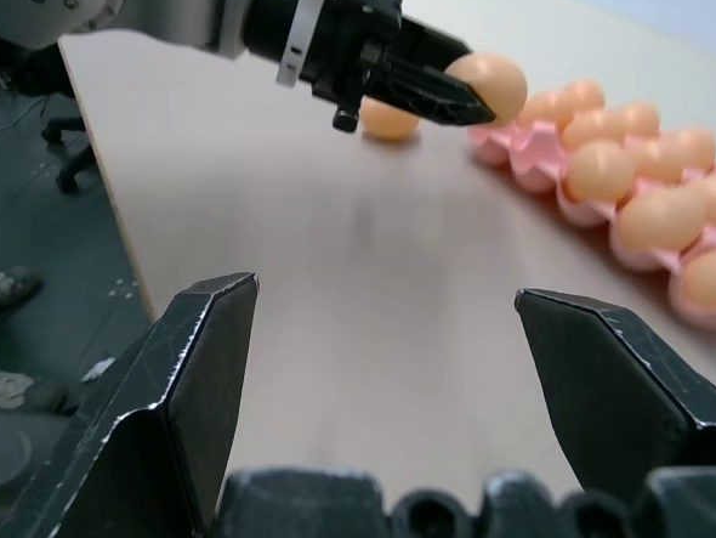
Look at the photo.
Determine whether pixel (613, 166) is positioned farther from the camera than pixel (704, 146). True or false?
Answer: false
how far pixel (688, 163) from pixel (78, 79)
Give it in millimetres.
Answer: 490 millimeters
the depth at pixel (78, 79), in millimetres?
Answer: 409 millimeters
Pixel (262, 17) is how far from the camera, in millimetres?
Answer: 241 millimeters
